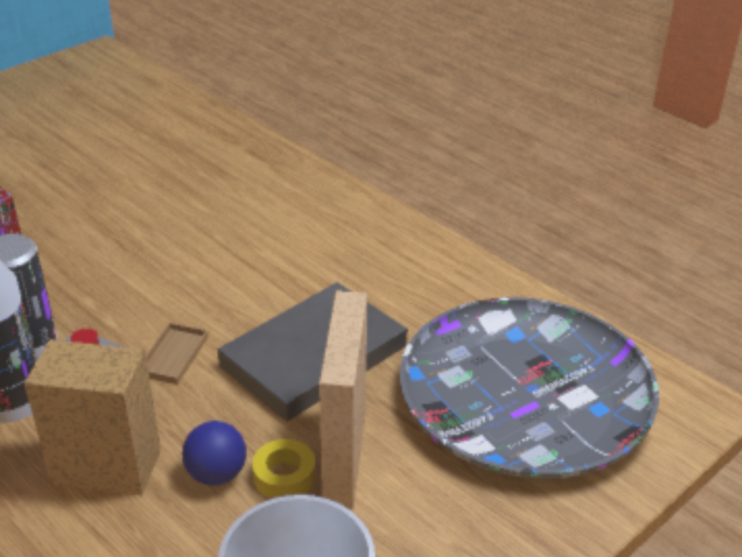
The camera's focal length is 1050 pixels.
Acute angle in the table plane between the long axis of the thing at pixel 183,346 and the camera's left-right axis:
74°
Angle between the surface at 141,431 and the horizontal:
89°
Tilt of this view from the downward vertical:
53°
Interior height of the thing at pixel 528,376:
2.5 centimeters
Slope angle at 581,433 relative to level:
0°
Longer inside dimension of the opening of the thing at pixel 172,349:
7.3 centimeters
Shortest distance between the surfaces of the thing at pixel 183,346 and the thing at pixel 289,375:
2.8 centimeters
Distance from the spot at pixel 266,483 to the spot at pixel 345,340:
15.2 centimeters
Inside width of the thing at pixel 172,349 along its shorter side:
4.0 centimeters
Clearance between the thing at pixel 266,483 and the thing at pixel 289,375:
4.0 centimeters
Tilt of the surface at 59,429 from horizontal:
90°
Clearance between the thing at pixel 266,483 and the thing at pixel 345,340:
1.0 centimeters
